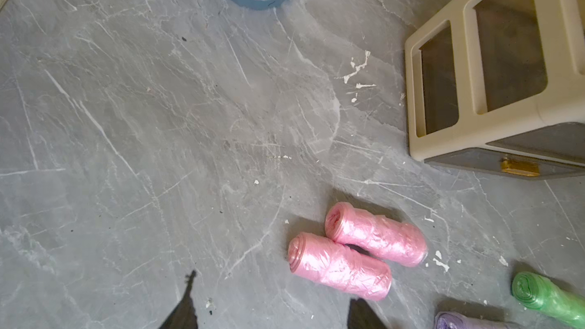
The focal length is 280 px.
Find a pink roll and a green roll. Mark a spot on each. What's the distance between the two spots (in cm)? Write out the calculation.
Pink roll: pixel (325, 262), depth ≈ 25.5 cm
Green roll: pixel (536, 291), depth ≈ 31.9 cm
Difference across the image ≈ 26.3 cm
Depth difference = 31.9 - 25.5 = 6.4 cm
Straight-line distance = √(difference across the image² + depth difference²) = √(26.3² + 6.4²) = 27.1 cm
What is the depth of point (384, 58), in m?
0.367
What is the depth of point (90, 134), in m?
0.254
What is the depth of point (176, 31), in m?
0.296
